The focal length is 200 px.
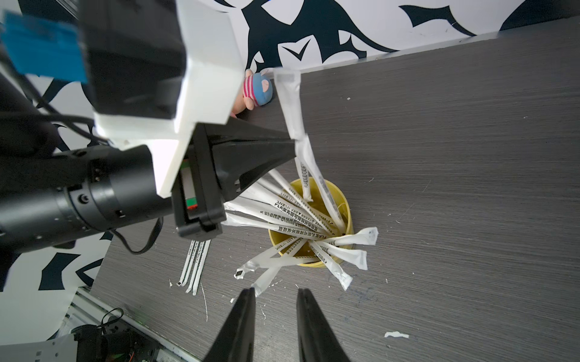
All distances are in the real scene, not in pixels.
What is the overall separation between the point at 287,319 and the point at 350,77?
53.9 cm

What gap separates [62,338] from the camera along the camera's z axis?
1.256ft

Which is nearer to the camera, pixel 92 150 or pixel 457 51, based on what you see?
pixel 92 150

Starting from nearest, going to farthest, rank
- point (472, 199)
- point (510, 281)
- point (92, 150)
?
point (92, 150) → point (510, 281) → point (472, 199)

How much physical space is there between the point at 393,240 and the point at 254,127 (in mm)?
331

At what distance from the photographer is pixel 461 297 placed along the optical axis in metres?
0.299

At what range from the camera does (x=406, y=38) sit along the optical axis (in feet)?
1.541

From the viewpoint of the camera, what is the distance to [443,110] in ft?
1.317

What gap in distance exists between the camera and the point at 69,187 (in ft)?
0.420

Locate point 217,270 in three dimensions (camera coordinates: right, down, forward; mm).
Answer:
(-144, 194, 478)

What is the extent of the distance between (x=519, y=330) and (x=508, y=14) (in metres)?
0.518

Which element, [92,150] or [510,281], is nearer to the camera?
[92,150]

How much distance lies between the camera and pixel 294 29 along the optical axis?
521 millimetres

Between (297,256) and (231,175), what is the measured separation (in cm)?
18.0

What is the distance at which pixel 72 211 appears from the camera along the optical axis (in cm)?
13.0

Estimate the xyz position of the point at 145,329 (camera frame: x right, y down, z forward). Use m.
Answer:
(-0.332, 0.340, 0.503)

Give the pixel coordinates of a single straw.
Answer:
[291,103]

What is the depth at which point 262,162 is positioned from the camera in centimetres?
15.2
